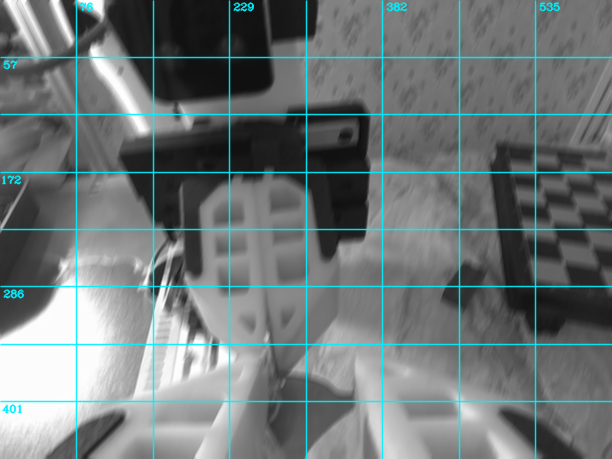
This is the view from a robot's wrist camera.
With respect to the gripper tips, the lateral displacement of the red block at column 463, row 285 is 0.197m right.
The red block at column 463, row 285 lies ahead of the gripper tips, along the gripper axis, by 0.325m.
